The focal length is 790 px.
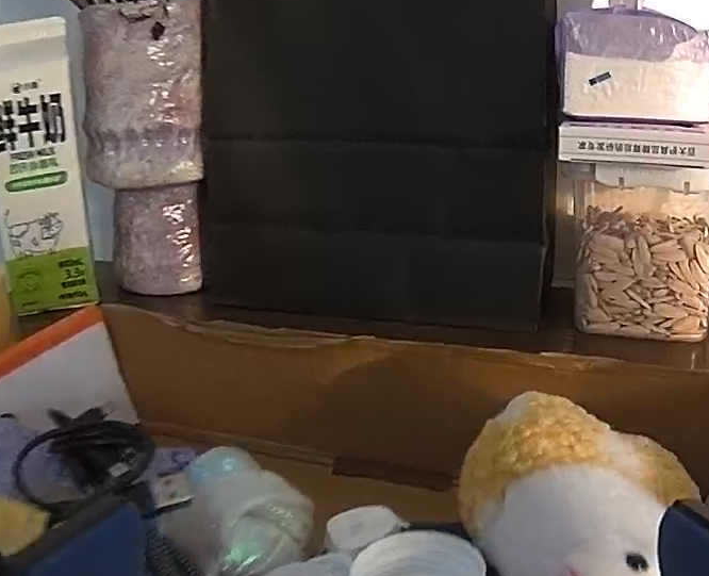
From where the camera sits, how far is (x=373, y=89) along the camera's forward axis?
0.536m

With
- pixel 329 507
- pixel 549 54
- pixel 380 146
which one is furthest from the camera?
pixel 380 146

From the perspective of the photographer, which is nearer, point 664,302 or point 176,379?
point 176,379

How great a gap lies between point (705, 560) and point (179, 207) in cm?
56.4

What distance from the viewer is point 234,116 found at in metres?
0.576

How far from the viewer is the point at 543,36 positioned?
18.84 inches

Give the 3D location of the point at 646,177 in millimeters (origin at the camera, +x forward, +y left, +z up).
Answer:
(471, -182, 71)

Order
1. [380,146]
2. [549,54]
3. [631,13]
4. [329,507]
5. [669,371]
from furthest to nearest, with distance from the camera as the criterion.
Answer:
[380,146] > [549,54] > [631,13] > [329,507] > [669,371]

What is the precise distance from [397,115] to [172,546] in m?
0.365

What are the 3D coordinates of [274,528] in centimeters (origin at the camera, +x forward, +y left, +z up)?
(25.3, 2.7, -7.9)

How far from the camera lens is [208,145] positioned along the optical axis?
593 mm

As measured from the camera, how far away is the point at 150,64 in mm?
573

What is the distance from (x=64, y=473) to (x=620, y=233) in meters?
0.375

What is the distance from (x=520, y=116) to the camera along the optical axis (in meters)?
0.500

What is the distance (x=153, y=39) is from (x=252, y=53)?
0.260 ft

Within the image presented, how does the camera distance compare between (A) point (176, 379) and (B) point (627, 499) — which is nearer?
(B) point (627, 499)

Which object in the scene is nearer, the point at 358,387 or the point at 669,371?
the point at 669,371

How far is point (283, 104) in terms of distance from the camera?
56.1 cm

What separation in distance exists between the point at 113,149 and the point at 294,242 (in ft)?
0.536

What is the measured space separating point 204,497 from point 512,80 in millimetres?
351

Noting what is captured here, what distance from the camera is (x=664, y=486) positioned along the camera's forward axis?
0.240 meters

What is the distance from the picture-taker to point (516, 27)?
1.590 feet

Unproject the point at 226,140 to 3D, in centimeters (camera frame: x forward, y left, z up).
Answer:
(58.2, 9.6, 11.1)
